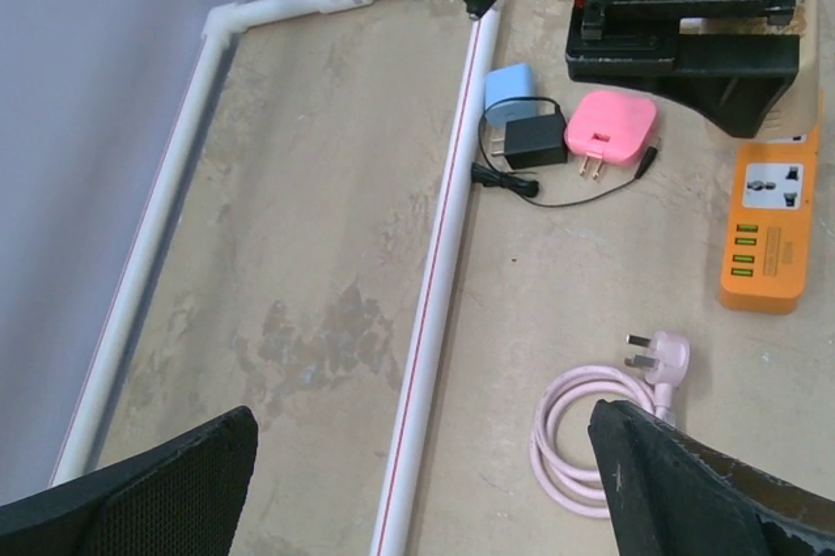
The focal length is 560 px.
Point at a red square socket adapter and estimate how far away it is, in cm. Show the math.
Location: (611, 124)
Opposite edges: (570, 121), (643, 146)
Span in the image = √((643 - 570)² + (146 - 121)²) = 77 px
Real span ≈ 6.5 cm
Distance = focal length · real span / span in the image = 560 · 6.5 / 77 = 47.3 cm
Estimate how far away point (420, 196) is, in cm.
52.0
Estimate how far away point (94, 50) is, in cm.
59.8
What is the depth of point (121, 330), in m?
0.600
